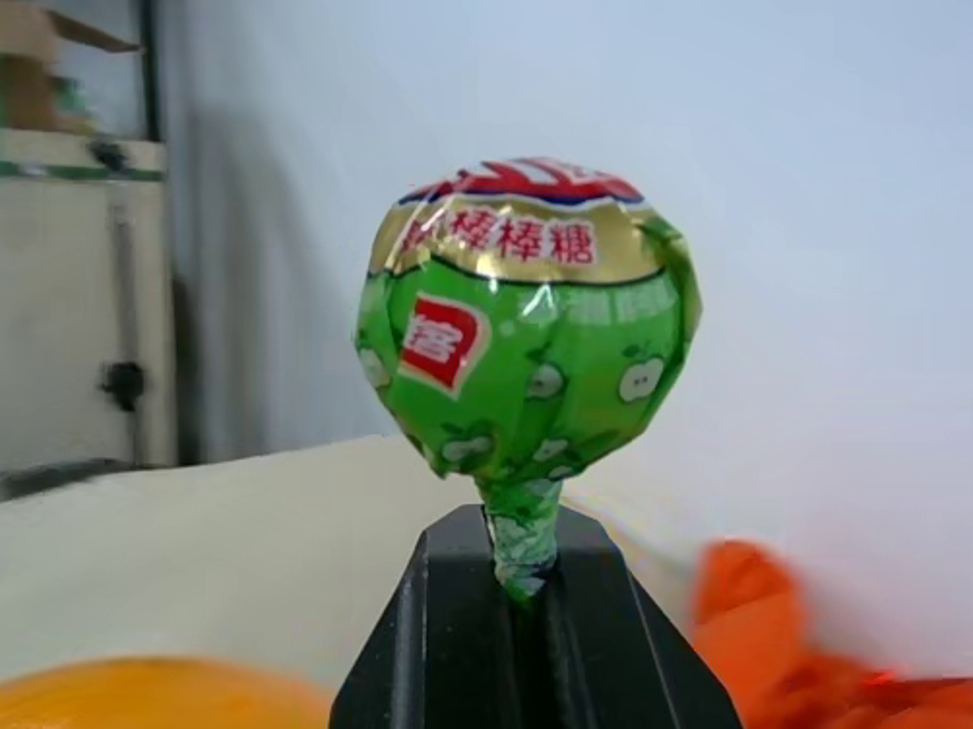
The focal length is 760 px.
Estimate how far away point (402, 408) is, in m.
0.069
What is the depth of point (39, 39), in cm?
85.6
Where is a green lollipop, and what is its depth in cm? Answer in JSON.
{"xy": [530, 301], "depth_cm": 6.2}
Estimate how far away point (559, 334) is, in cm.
6.2
